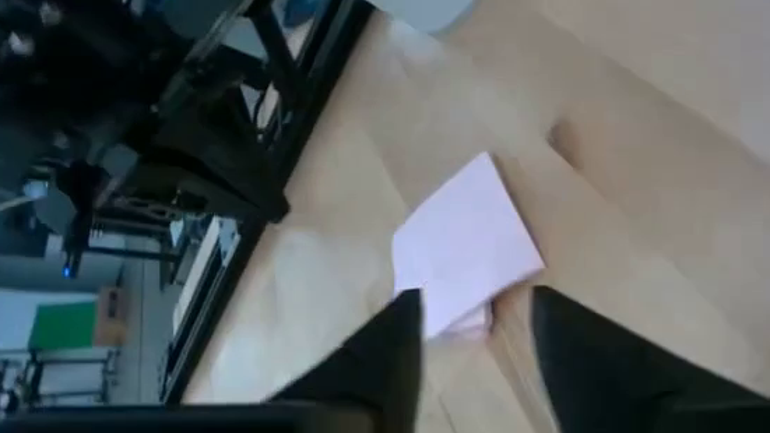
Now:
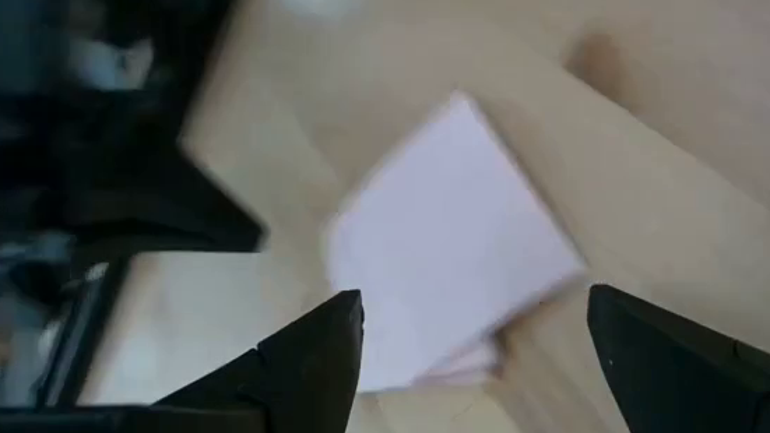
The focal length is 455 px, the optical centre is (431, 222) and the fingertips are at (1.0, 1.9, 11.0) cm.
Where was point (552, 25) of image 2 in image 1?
[541, 112]
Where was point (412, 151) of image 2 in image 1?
[451, 186]
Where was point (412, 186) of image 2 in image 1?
[449, 209]
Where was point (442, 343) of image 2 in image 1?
[456, 309]
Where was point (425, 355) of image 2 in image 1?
[446, 316]
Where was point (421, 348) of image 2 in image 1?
[445, 313]
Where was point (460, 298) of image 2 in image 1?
[470, 280]
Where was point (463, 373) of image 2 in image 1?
[469, 330]
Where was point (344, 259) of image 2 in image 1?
[402, 255]
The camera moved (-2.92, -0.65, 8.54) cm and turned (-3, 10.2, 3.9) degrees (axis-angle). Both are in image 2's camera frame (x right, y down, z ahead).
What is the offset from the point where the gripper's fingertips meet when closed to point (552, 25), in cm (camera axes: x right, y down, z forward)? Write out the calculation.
Same point in image 1: (541, 112)
Lens distortion: small
With the camera's turn undone = (541, 112) rotated by (3, -10.2, -3.9) degrees = (451, 85)
Disparity in x = 451 − 552 = -101 px
Pixels from centre = 451 − 431 = 20 px
Depth = (focal length × move right − pixels from centre × move ahead) ÷ disparity = (455 × (-2.92) − 20 × 8.54) ÷ (-101) = (-1328.6 − 170.8) ÷ (-101) = -1499.4 ÷ (-101) = 14.8 cm
Right of the camera = (x − centre x) × depth ÷ focal length = (552 − 431) × 14.8 ÷ 455 = 3.9 cm
Down from the camera = (y − centre y) × depth ÷ focal length = (25 − 222) × 14.8 ÷ 455 = -6.4 cm
Offset = (right, down, depth) − fingertips = (3.9, -6.4, 14.8) − (1.0, 1.9, 11.0) = (2.9, -8.3, 3.8) cm
Between the fingers? no
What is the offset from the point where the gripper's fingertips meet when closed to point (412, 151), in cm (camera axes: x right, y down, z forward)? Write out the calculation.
Same point in image 1: (451, 186)
Lens distortion: small
With the camera's turn undone = (451, 186) rotated by (3, -10.2, -3.9) degrees = (366, 163)
Disparity in x = 366 − 412 = -46 px
Pixels from centre = 366 − 431 = -65 px
Depth = (focal length × move right − pixels from centre × move ahead) ÷ disparity = (455 × (-2.92) − (-65) × 8.54) ÷ (-46) = (-1328.6 − (-555.1)) ÷ (-46) = -773.5 ÷ (-46) = 16.8 cm
Right of the camera = (x − centre x) × depth ÷ focal length = (412 − 431) × 16.8 ÷ 455 = -0.7 cm
Down from the camera = (y − centre y) × depth ÷ focal length = (151 − 222) × 16.8 ÷ 455 = -2.6 cm
Offset = (right, down, depth) − fingertips = (-0.7, -2.6, 16.8) − (1.0, 1.9, 11.0) = (-1.7, -4.5, 5.8) cm
Between the fingers? no
